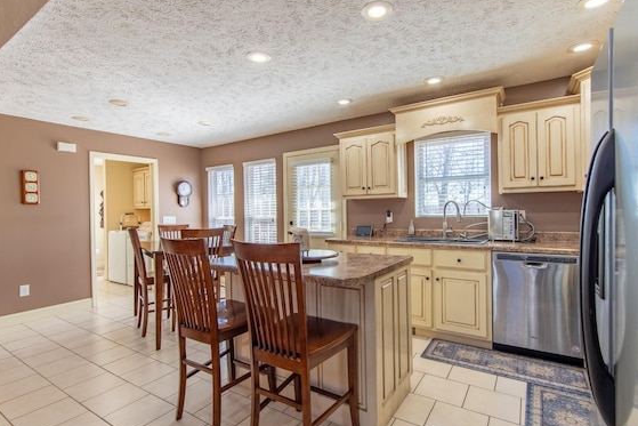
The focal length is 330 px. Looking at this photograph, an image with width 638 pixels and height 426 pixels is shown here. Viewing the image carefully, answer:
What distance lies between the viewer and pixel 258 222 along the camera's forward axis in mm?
5625

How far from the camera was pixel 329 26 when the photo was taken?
2.23 metres

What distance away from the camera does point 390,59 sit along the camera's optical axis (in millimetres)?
2743

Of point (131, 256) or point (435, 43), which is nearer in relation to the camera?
point (435, 43)

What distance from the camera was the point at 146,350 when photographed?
3.18m

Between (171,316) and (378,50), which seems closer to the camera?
(378,50)

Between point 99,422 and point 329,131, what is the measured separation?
3.90 metres

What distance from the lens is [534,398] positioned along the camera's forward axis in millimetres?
2253

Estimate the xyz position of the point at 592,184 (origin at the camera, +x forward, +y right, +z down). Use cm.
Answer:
(82, 69, -7)

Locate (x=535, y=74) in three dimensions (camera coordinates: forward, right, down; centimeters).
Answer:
(311, 206, -131)

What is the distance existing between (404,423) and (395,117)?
2.95m

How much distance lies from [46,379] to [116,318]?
156cm

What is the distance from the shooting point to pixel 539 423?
6.57 feet

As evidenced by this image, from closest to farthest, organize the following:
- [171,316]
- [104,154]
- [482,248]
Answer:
[482,248]
[171,316]
[104,154]

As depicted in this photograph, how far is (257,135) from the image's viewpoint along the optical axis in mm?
5398

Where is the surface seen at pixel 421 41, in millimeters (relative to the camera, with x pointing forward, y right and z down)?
(2435, 762, -1267)

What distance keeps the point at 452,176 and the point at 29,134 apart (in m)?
5.19

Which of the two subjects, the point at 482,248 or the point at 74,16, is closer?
the point at 74,16

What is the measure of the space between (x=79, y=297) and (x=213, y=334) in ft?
12.7

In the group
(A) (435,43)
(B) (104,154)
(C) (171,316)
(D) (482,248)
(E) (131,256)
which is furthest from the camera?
(E) (131,256)

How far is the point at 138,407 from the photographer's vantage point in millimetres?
2267

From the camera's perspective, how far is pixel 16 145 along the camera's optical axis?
4099 millimetres

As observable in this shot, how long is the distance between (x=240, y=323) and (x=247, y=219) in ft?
12.7
